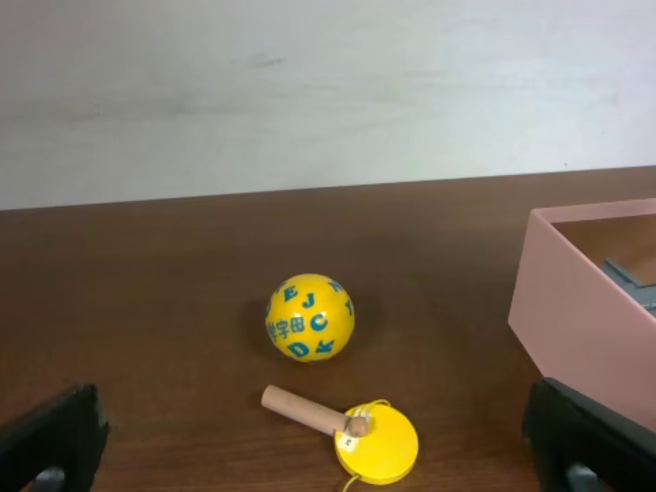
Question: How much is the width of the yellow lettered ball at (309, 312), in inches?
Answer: Probably around 2.5 in.

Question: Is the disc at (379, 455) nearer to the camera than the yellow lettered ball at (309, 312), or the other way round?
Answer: The disc is closest.

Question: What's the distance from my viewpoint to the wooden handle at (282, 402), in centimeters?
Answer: Depth: 28.7 cm.

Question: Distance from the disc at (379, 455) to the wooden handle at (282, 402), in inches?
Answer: It comes to 2.7 in.

